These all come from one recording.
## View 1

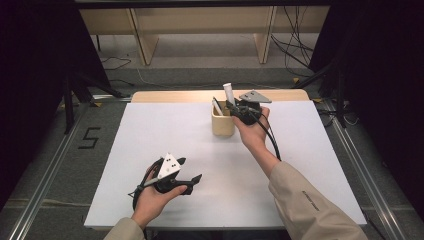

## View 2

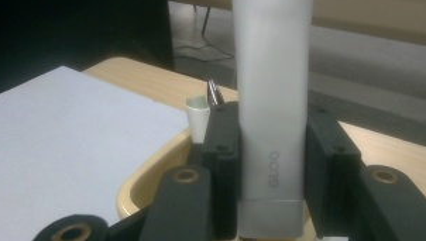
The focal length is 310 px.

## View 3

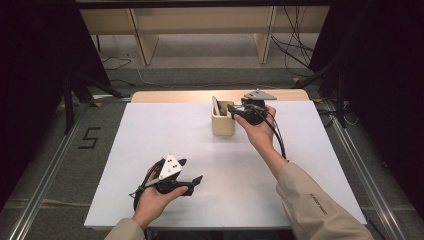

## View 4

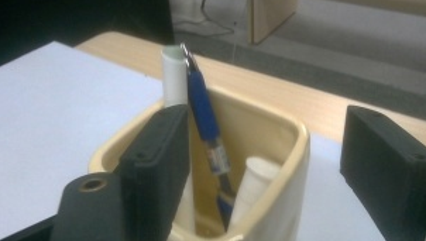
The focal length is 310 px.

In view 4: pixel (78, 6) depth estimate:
1152 millimeters
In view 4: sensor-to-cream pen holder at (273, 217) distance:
124 millimeters
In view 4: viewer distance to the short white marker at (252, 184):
152 millimeters
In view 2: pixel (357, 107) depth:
1438 millimeters
